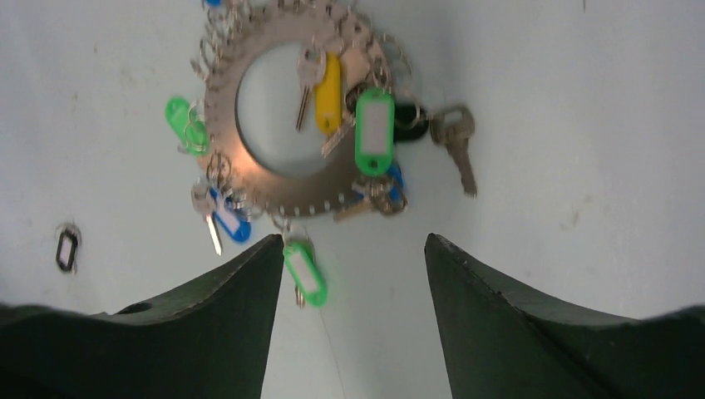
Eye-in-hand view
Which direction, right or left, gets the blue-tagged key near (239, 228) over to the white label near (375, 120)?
right
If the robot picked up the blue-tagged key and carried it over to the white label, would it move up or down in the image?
up
